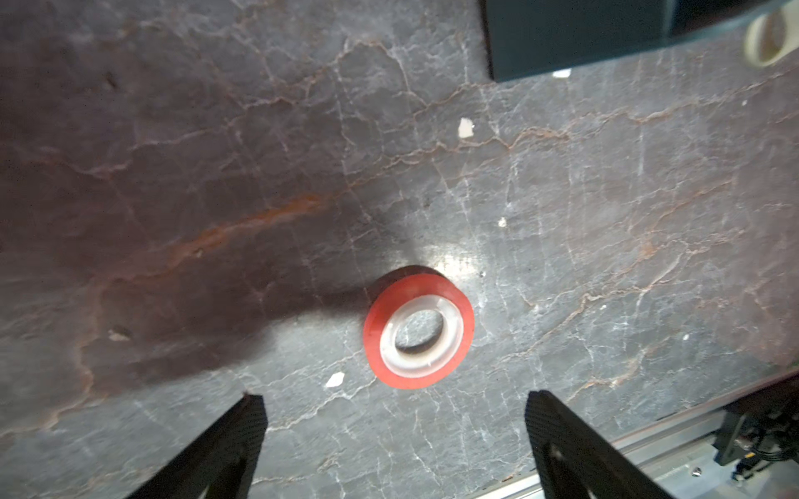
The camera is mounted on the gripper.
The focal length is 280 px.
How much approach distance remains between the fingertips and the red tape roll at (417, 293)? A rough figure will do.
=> ~4cm
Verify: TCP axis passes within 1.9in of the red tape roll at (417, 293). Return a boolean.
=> True
